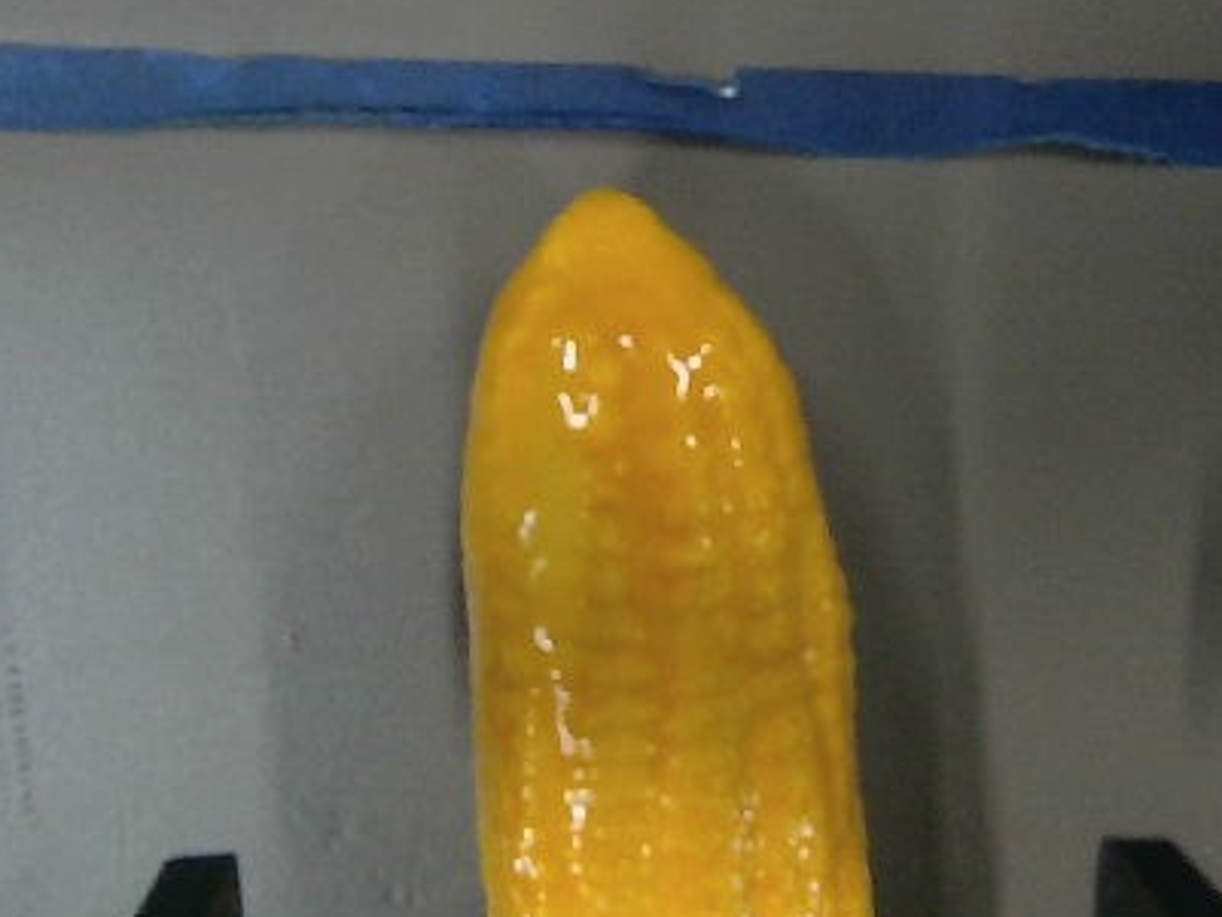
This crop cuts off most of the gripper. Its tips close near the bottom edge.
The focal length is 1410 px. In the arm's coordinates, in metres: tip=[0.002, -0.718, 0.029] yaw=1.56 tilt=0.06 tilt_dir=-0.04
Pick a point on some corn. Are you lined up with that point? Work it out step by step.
Corn: at (674, 830)
Where the gripper would land: (662, 891)
Gap right in the picture ≈ 0.001 m
Gap up in the picture ≈ 0.017 m
Picture right, in the arm's axes = (cos(yaw), sin(yaw)) = (cos(1.56), sin(1.56)) = (0.011, 1.000)
Picture up, in the arm's axes = (-sin(yaw), cos(yaw)) = (-1.000, 0.011)
Move = gap right * picture right + gap up * picture up = 0.001 * (0.011, 1.000) + 0.017 * (-1.000, 0.011) = (-0.017, 0.001) m
New position = tip + move = (0.002, -0.718) + (-0.017, 0.001) = (-0.015, -0.717) m
Distance to move = sqrt((-0.017)^2 + 0.001^2) = 0.017 m
Lined up (within 0.02 m)? 0.017 < 0.02, so yes
